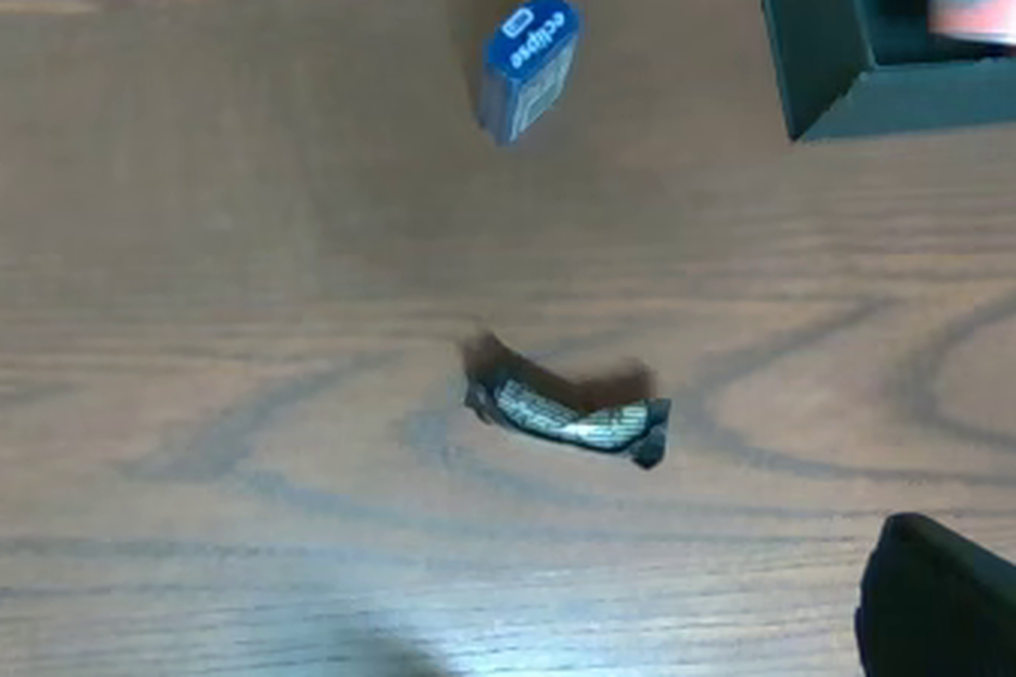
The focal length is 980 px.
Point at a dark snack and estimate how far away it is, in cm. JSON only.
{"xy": [600, 414], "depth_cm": 38.2}
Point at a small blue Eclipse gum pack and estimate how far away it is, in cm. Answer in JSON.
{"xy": [528, 52], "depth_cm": 37.2}
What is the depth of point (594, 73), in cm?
45.2
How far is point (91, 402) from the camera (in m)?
0.42
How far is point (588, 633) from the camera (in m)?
0.39
